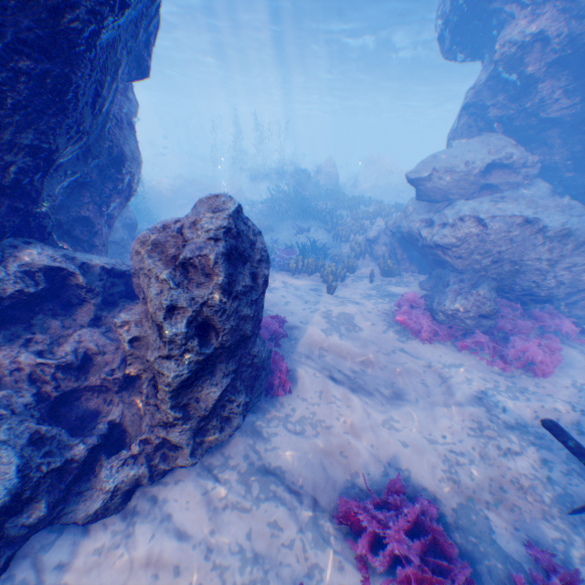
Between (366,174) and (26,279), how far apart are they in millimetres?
34216

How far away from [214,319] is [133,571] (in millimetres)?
3289

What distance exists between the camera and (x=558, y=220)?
26.7 feet

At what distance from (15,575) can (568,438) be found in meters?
7.62

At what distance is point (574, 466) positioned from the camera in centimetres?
556

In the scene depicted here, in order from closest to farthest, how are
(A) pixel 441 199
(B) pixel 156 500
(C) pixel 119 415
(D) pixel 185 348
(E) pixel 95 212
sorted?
1. (D) pixel 185 348
2. (B) pixel 156 500
3. (C) pixel 119 415
4. (E) pixel 95 212
5. (A) pixel 441 199

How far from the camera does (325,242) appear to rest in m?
14.2

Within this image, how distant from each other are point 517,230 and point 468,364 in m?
4.11

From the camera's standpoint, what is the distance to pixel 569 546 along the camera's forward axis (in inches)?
173

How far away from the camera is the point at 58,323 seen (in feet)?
15.1

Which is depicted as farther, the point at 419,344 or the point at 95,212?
the point at 419,344

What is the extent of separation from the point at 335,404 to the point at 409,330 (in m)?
3.76

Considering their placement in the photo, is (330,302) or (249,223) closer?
(249,223)

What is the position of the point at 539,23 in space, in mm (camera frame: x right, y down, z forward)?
(6855, -7463, 8109)

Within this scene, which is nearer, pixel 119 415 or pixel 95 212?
pixel 119 415

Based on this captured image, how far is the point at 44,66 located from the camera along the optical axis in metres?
3.29

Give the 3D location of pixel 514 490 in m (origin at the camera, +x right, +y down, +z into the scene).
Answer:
(3.86, 3.45, 5.09)

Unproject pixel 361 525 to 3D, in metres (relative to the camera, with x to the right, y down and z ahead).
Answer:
(1.02, 3.44, 4.33)

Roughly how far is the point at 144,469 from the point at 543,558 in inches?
228

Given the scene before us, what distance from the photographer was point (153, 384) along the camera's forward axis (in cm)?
409

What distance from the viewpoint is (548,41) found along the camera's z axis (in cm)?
811

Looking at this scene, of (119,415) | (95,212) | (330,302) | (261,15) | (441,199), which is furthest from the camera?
(261,15)

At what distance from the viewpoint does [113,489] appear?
392 cm
